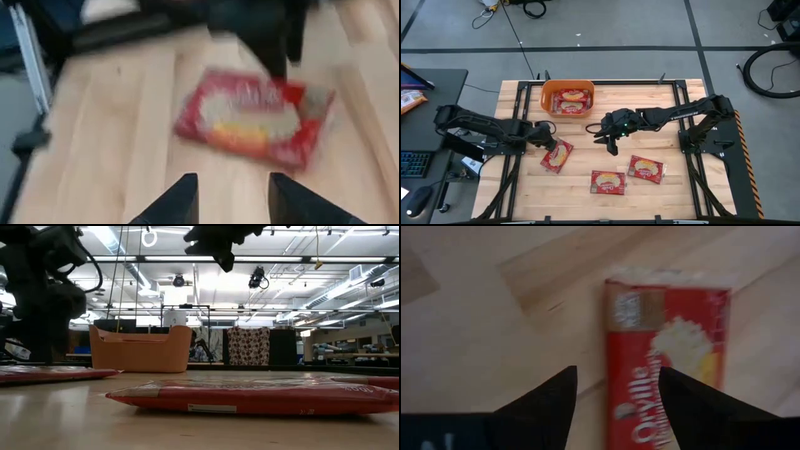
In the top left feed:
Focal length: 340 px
the tilted bag seen at (x=252, y=117) offset from fingertips along pointing direction = 26.0 centimetres
L/R offset from the jaws to the tilted bag seen at (x=252, y=117) = Right: 4.1 centimetres
